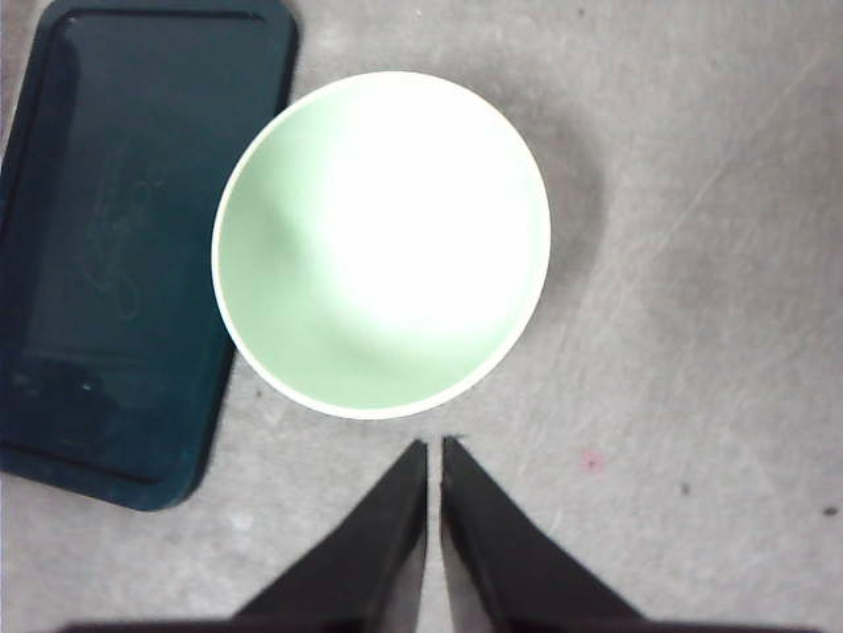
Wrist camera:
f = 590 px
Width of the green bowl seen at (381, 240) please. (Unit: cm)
13.8 cm

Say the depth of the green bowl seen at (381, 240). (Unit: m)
0.289 m

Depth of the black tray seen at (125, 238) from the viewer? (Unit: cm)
31.2 cm

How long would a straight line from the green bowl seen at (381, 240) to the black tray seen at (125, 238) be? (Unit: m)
0.136 m

